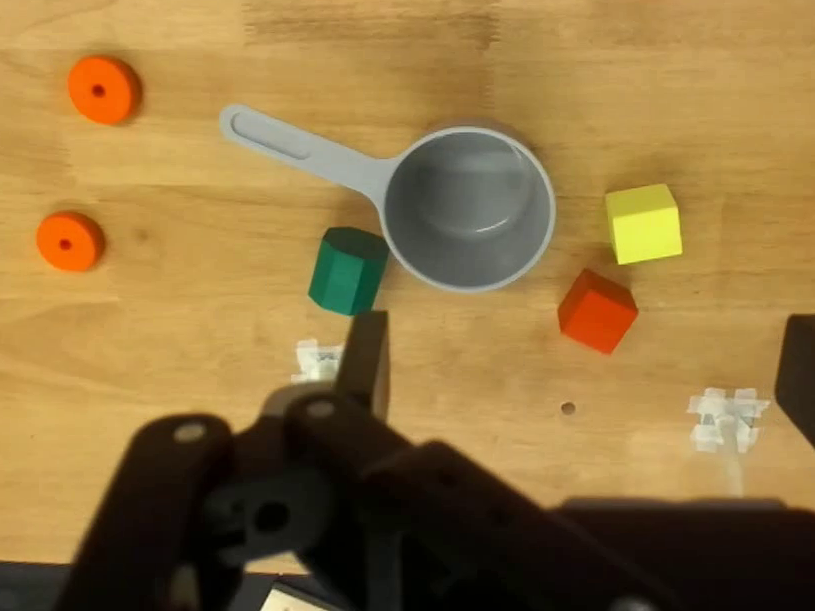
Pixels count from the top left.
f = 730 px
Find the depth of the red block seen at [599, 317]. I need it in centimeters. Around 41 cm.
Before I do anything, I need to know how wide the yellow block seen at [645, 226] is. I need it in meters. Probably around 0.04 m.
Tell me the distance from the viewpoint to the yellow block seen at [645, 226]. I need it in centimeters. 39 cm, roughly.
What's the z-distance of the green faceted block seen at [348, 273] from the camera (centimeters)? That's 40 cm.
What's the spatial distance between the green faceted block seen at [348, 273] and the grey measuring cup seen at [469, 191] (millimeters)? My estimate is 82 mm.
